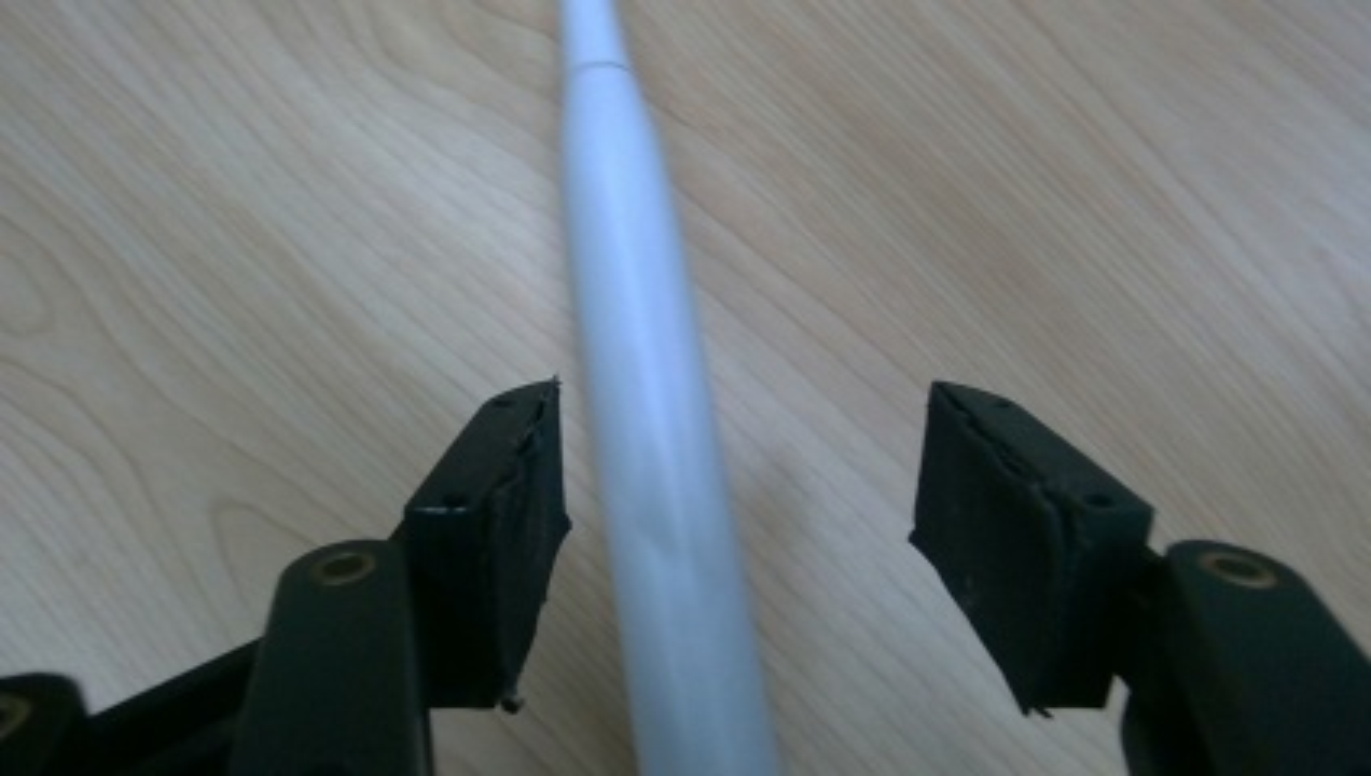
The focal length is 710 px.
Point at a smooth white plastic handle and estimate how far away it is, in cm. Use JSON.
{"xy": [696, 693], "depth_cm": 10.9}
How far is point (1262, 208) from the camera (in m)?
0.176
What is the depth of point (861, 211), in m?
0.166
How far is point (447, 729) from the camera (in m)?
0.136
